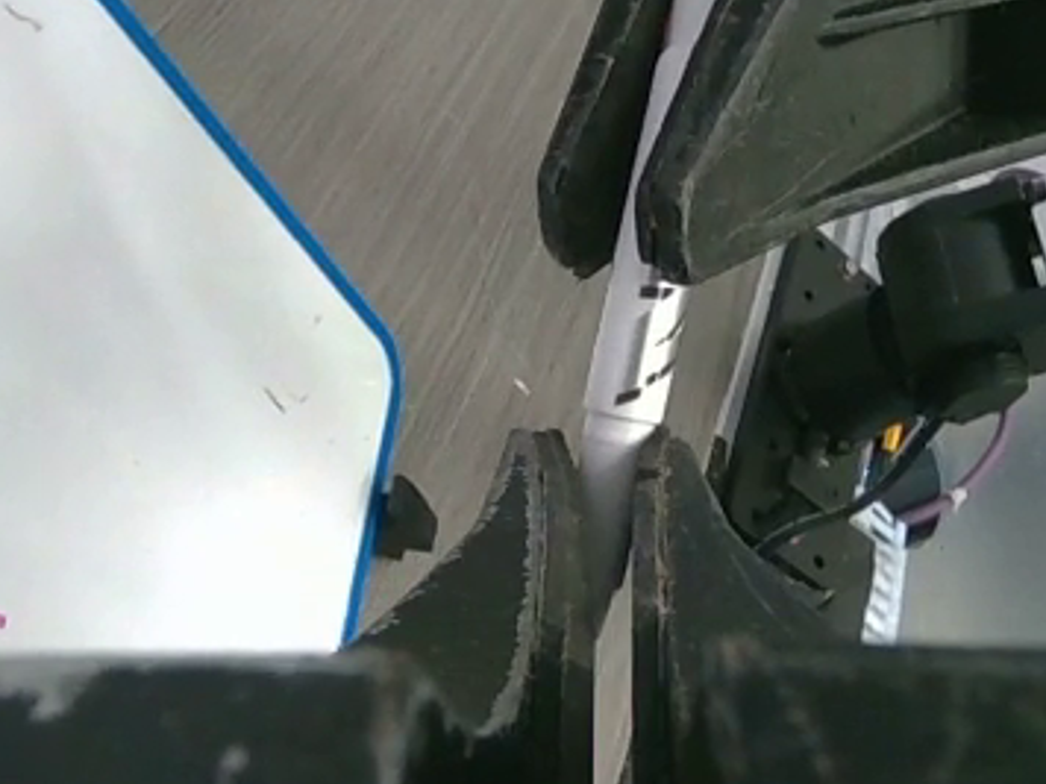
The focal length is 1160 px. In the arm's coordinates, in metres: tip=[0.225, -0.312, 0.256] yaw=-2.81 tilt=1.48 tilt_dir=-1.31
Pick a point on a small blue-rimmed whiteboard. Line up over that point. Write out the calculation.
Small blue-rimmed whiteboard: at (36, 386)
Where the gripper would land: (79, 774)
Offset right in the image ≈ -0.051 m
Offset up in the image ≈ 0.055 m
Image right, in the arm's axes = (cos(yaw), sin(yaw)) = (cos(-2.81), sin(-2.81)) = (-0.946, -0.326)
Image up, in the arm's axes = (-sin(yaw), cos(yaw)) = (0.326, -0.946)
Move = offset right * image right + offset up * image up = -0.051 * (-0.946, -0.326) + 0.055 * (0.326, -0.946) = (0.066, -0.035) m
Target = tip + move = (0.225, -0.312) + (0.066, -0.035) = (0.291, -0.347) m
Length of the move = sqrt(0.066^2 + (-0.035)^2) = 0.075 m
Lined up before the move (within 0.02 m)? 0.075 >= 0.02, so no
